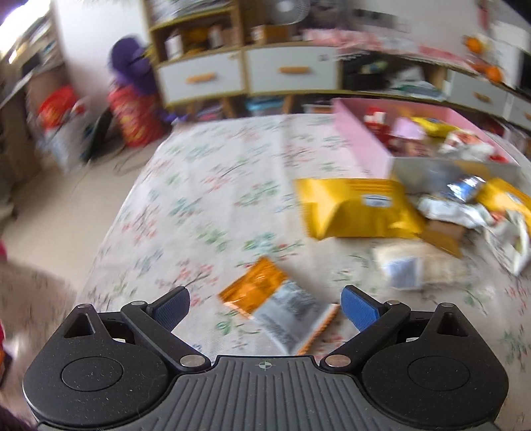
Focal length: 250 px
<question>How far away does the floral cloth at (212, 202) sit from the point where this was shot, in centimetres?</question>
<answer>26.3</answer>
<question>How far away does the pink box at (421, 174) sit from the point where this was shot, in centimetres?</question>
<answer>22.2</answer>
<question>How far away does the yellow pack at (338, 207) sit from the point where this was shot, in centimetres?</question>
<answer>18.4</answer>
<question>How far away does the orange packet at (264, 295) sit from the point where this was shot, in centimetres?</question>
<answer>16.7</answer>
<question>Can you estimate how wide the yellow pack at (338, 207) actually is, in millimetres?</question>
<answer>49</answer>
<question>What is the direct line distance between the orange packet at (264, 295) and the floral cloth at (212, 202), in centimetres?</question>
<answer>13.4</answer>
